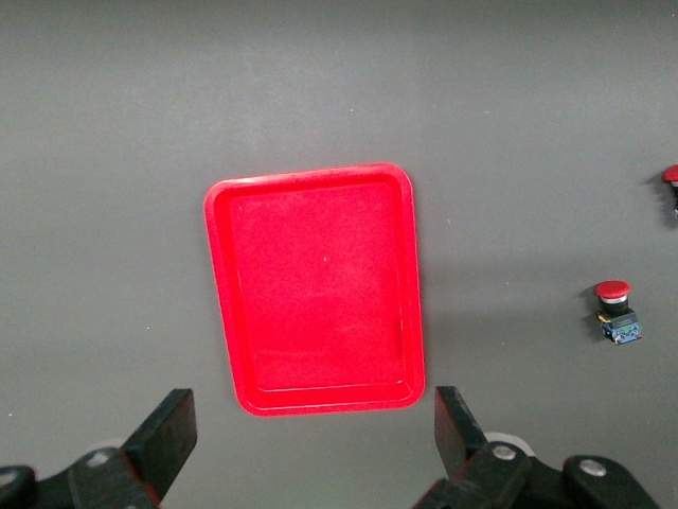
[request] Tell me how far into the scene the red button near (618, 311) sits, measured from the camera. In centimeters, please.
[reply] 52.6 cm
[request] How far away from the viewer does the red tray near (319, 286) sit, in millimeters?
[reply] 564 mm
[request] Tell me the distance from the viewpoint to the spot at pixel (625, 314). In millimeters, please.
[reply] 524 mm
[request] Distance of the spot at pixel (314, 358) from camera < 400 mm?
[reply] nope
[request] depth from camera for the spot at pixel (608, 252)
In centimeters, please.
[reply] 53.6 cm
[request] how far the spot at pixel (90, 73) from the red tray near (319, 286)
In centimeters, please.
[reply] 40.3 cm
